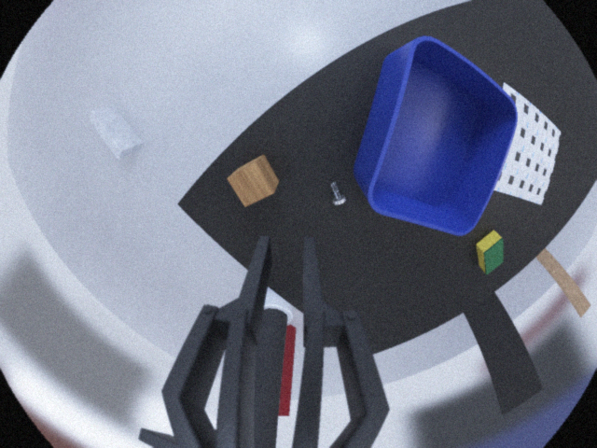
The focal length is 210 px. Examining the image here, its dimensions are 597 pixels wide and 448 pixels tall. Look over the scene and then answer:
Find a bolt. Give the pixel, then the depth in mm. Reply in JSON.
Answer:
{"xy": [337, 196], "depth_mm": 297}

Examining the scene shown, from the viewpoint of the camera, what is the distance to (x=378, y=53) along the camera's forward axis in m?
0.195

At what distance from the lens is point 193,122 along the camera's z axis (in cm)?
91.3

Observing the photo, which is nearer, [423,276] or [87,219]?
[423,276]

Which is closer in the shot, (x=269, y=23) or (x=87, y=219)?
(x=269, y=23)

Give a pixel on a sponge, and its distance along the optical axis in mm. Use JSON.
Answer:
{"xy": [490, 252], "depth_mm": 307}

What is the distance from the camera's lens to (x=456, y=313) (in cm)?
48.2

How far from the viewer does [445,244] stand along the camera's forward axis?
1.135 feet

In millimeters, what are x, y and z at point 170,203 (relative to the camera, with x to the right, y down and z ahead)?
(-847, -139, 1177)

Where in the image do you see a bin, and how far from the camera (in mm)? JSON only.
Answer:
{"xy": [435, 138], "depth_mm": 245}

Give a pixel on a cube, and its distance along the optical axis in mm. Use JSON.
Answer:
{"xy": [254, 181], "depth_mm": 256}

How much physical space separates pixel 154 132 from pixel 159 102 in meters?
0.184

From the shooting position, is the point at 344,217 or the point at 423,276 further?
the point at 423,276

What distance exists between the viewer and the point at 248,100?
2.810ft

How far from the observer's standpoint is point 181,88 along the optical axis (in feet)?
2.645

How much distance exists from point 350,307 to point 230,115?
3.218 ft

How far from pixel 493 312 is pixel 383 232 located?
226.4 centimetres

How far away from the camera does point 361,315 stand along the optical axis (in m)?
0.472

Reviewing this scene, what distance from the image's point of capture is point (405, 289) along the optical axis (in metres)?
0.417

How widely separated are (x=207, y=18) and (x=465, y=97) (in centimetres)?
118.7

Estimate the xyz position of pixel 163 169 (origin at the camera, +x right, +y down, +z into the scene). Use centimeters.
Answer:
(-83.2, -33.7, 105.5)
